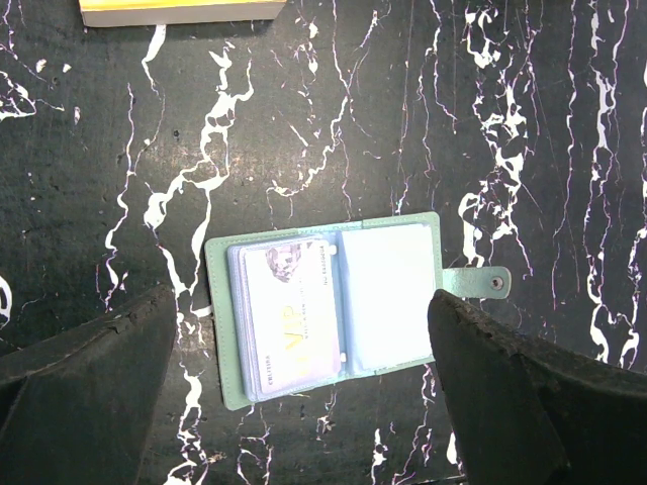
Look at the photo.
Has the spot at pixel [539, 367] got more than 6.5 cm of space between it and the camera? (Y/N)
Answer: Y.
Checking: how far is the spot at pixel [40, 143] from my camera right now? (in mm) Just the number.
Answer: 219
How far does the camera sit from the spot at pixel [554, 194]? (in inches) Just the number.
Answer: 14.1
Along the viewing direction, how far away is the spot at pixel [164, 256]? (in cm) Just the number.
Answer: 24.5
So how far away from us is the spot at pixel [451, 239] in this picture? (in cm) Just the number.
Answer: 32.0
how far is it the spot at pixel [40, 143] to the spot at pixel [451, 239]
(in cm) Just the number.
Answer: 26.4
